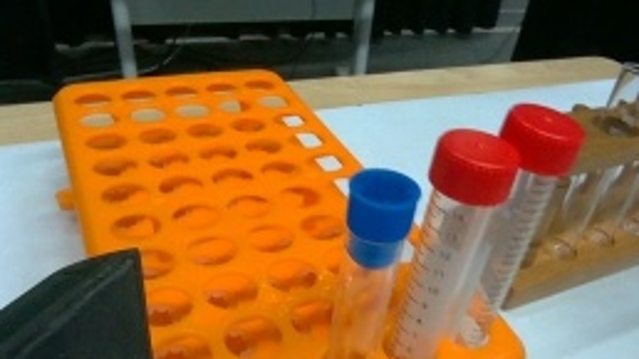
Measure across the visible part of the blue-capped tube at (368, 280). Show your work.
True size: about 1.4 cm
Opposite edges: (340, 273), (393, 287)
Apparent size = sqrt((393 - 340)^2 + (287 - 273)^2) = 55 px
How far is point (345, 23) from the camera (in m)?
2.224
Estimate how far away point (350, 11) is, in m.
1.765
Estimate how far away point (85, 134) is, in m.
0.249
